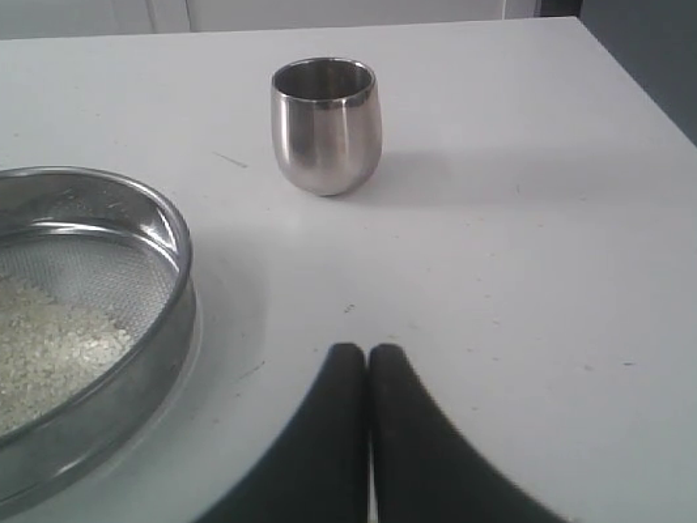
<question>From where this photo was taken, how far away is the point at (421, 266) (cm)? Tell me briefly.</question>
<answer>Its depth is about 38.0 centimeters.</answer>
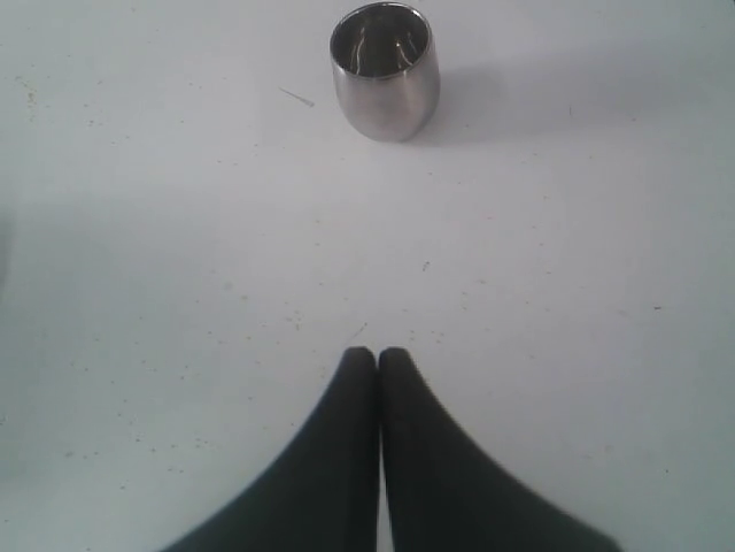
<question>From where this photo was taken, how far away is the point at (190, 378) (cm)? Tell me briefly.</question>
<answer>Its depth is about 36.4 centimeters.</answer>
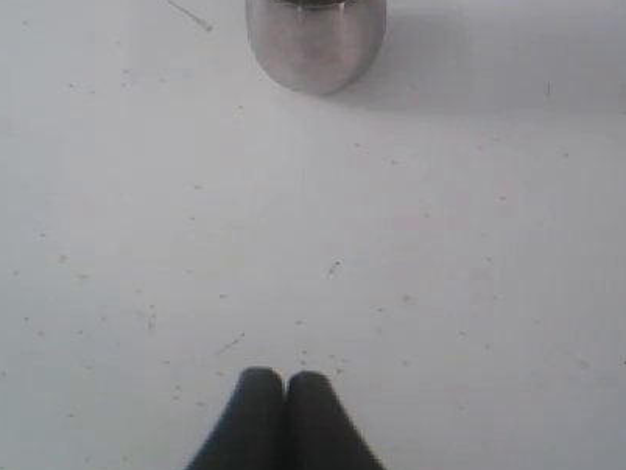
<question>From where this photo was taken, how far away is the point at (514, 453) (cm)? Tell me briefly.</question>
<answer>Its depth is about 33.6 centimeters.</answer>
